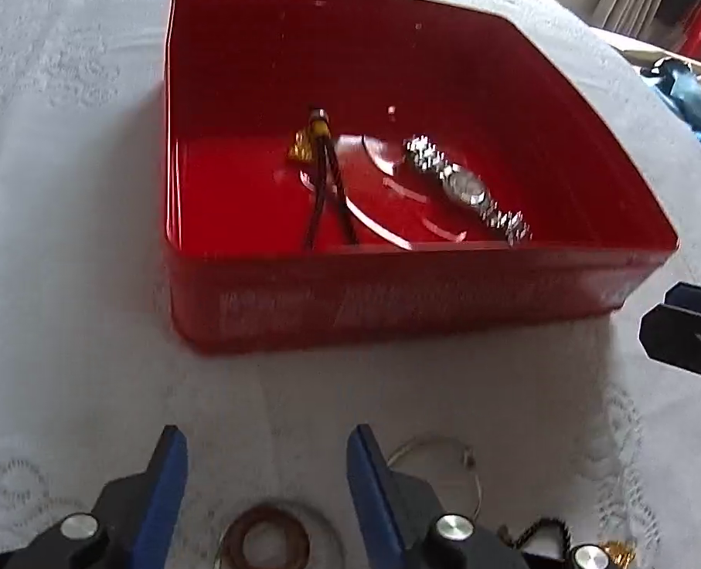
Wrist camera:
Question: Who's closer to the camera, the point at 411,15 or the point at 668,441?
[A] the point at 411,15
[B] the point at 668,441
Answer: B

Question: What depth would a depth sensor at the camera report for the point at 270,557?
[A] 26 cm
[B] 15 cm
Answer: B

Question: Depth-wise, the point at 290,152 or the point at 42,420: which comes first?
[A] the point at 42,420
[B] the point at 290,152
Answer: A

Question: Find the depth of the point at 35,213.
[A] 29 cm
[B] 15 cm
[C] 21 cm
[D] 11 cm
Answer: C

Question: Give me the depth of the point at 485,313.
[A] 21 cm
[B] 10 cm
[C] 30 cm
[D] 14 cm
Answer: A

Question: How far off is the point at 411,15 from the point at 42,420?
[A] 34 cm
[B] 52 cm
[C] 14 cm
[D] 22 cm
Answer: A

